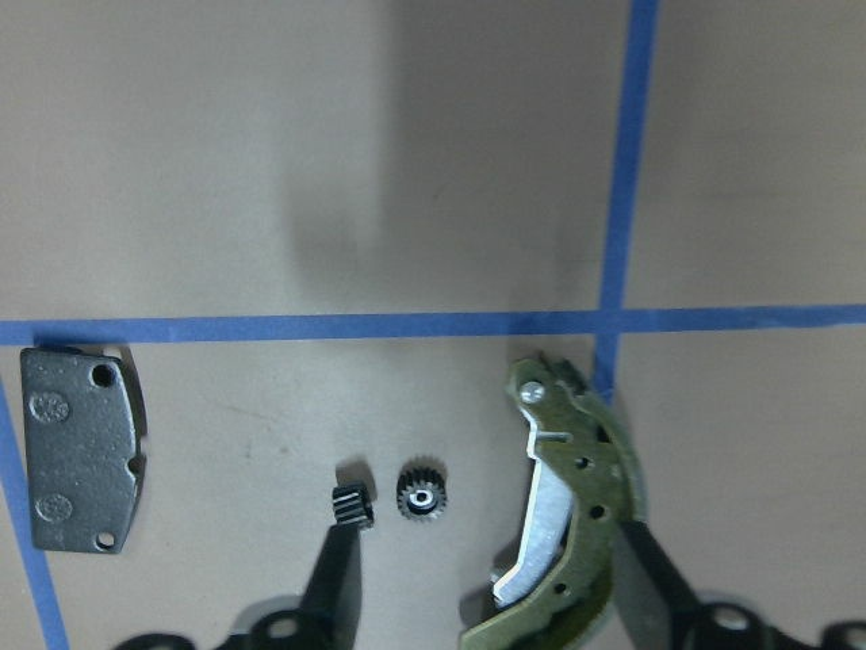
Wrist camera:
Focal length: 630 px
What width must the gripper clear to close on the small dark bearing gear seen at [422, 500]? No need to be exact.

Approximately 2 centimetres.

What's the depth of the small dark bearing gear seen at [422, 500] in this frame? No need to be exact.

Approximately 26 centimetres.

